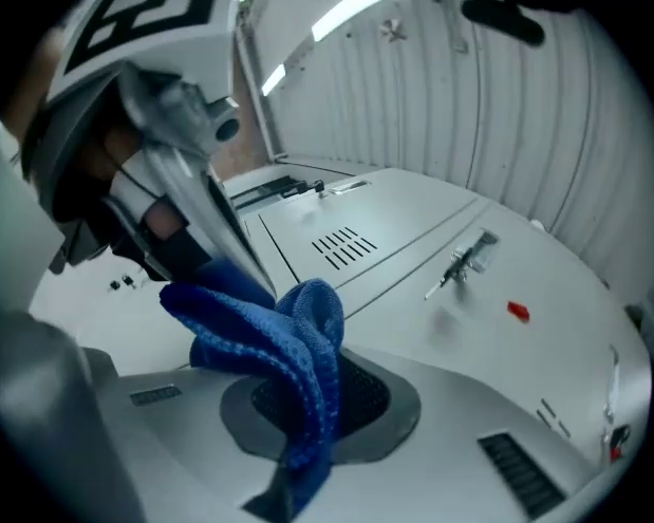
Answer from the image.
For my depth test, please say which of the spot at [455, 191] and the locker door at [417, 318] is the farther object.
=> spot at [455, 191]
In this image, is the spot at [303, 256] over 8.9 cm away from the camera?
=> yes
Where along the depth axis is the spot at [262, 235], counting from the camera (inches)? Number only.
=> 9.9
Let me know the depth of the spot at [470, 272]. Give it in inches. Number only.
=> 5.6
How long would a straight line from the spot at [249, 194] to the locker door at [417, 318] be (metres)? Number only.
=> 4.032
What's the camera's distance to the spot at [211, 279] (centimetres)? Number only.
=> 6.3
